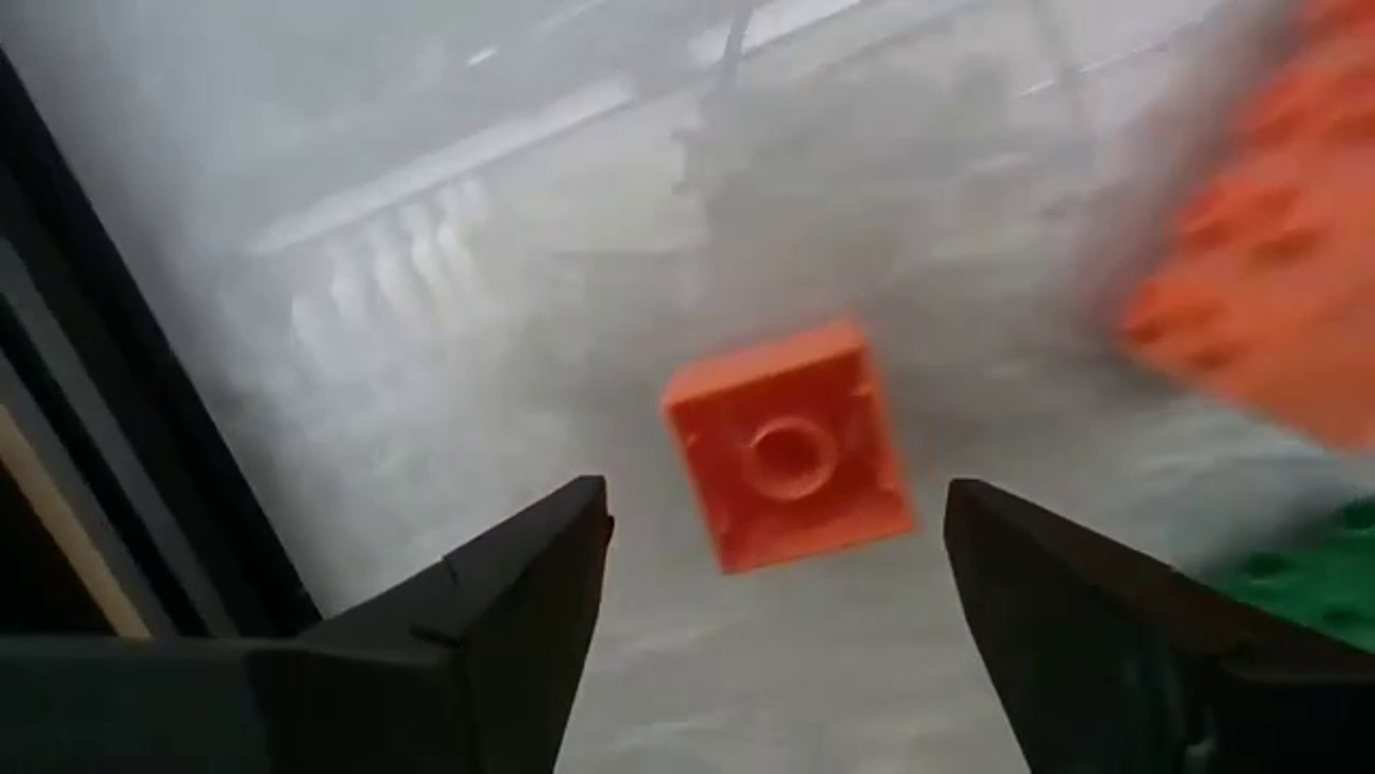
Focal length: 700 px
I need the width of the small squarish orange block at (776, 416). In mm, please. I'd say 32 millimeters.
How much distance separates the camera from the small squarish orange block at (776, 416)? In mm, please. The depth is 109 millimeters.
